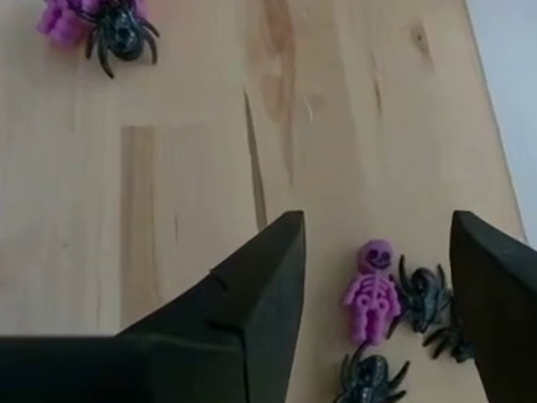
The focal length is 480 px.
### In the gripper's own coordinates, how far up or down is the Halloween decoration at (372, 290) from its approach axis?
4.1 centimeters down.

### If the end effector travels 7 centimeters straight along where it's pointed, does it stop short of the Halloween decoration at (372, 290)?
No.

